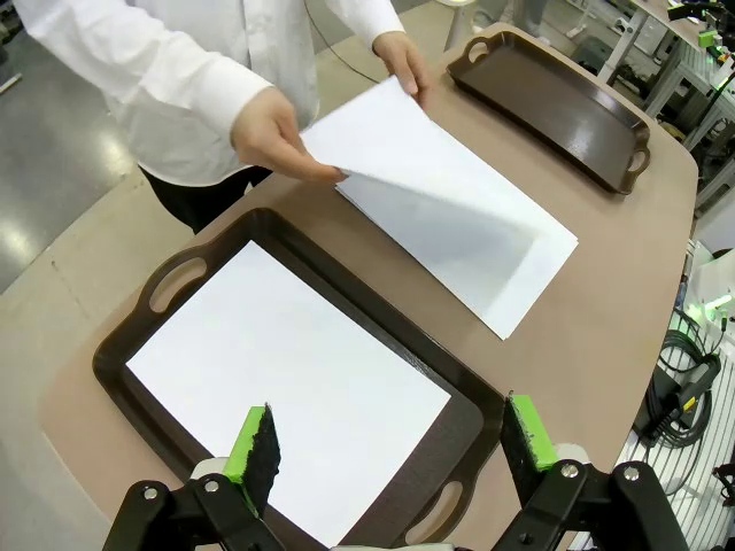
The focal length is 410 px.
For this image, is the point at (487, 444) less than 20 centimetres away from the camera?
no

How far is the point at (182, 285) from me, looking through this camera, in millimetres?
I'd estimate 454 millimetres.

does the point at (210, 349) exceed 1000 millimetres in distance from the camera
no

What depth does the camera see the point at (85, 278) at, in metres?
Roughly 1.305 metres from the viewpoint.

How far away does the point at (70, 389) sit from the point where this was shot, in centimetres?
Maybe 38.6 centimetres.

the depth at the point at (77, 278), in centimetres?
The depth is 129.7 centimetres.

